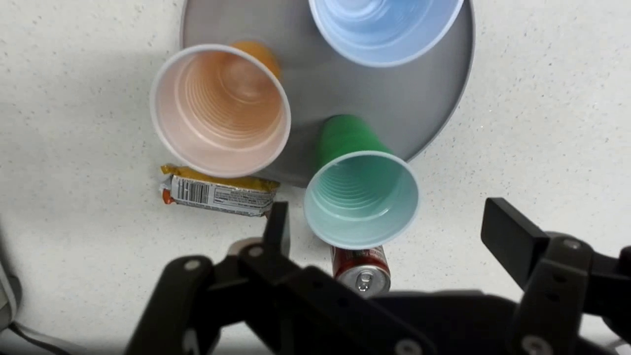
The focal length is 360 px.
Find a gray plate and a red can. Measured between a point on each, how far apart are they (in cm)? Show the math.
Gray plate: pixel (404, 97), depth ≈ 36.1 cm
Red can: pixel (360, 265), depth ≈ 33.9 cm
Gap in the image plane ≈ 16.9 cm
Depth gap = 36.1 - 33.9 = 2.2 cm
Distance = √(gap in the image plane² + depth gap²) = √(16.9² + 2.2²) = 17.0 cm
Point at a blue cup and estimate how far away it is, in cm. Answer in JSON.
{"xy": [382, 32], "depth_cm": 26.7}
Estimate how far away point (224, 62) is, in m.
0.34
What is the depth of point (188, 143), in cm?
26.7
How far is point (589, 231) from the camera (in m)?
0.47
